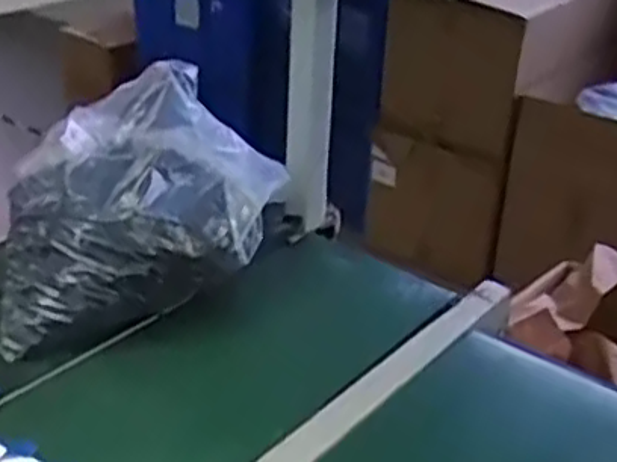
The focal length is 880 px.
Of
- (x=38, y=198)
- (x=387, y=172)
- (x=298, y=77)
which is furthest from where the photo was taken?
(x=387, y=172)

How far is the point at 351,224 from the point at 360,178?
0.129 metres

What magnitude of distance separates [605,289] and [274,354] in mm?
625

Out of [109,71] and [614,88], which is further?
[109,71]

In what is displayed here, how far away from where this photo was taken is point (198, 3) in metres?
2.276

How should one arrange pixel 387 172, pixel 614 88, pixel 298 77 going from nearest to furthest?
pixel 298 77 < pixel 614 88 < pixel 387 172

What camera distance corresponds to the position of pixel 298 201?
116.3 centimetres

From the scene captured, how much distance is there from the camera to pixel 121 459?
1139 mm

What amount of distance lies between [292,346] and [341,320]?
0.076 m

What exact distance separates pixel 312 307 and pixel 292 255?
80 millimetres

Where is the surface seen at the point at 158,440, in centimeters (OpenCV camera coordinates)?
(-20.0, 27.8, 117.2)

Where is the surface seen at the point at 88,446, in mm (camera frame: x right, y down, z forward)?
(-278, 272, 1119)

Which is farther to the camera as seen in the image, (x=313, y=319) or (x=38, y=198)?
(x=313, y=319)

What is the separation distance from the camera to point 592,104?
6.337 ft

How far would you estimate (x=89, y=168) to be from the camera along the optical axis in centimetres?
99.5

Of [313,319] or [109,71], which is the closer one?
[313,319]

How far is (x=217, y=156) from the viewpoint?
104.2 cm

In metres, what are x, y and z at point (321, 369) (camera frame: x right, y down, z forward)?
(0.018, 0.190, 1.204)

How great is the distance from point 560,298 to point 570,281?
37mm

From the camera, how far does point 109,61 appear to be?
2.534 meters

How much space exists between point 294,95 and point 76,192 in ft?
1.008

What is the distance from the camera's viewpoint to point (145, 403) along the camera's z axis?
1150 millimetres

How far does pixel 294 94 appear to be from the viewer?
1.116m
